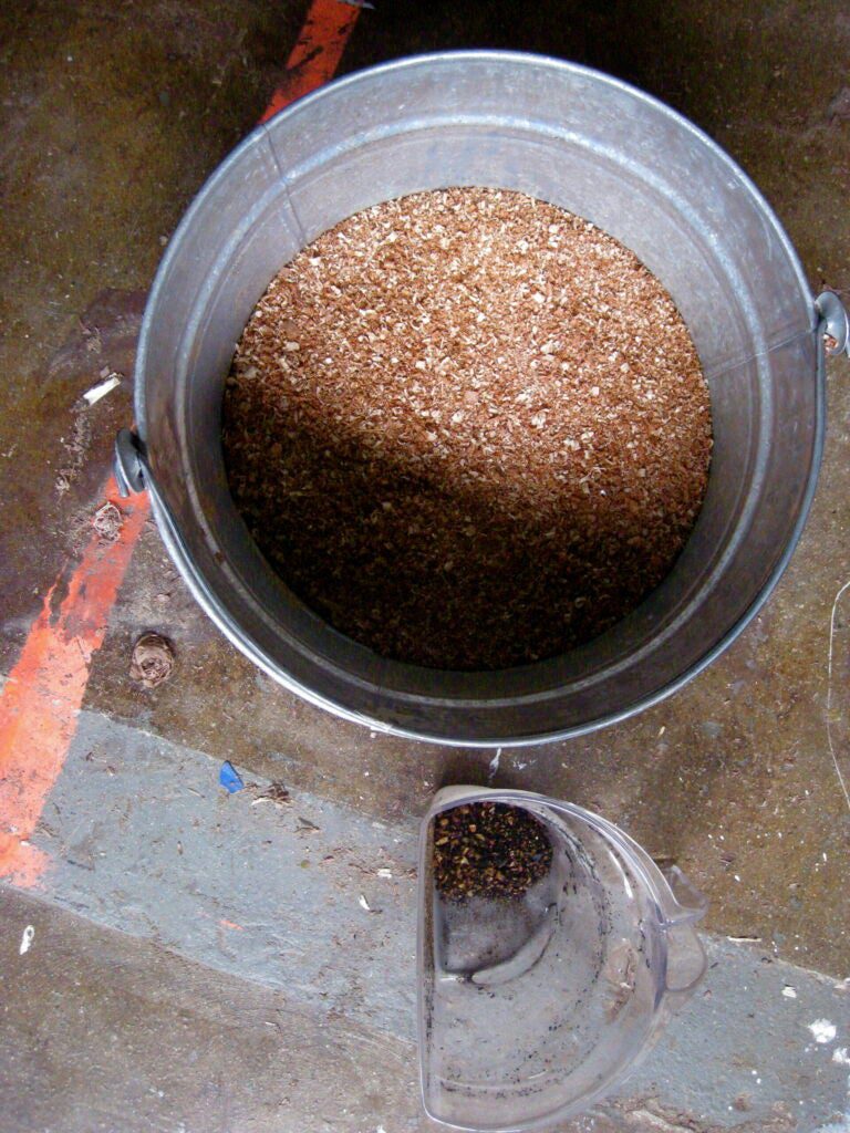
How far back from the lens is the bucket handle ear at pixel [130, 464]?
[a] 225cm [b] 106cm [c] 475cm [d] 50cm
Answer: d
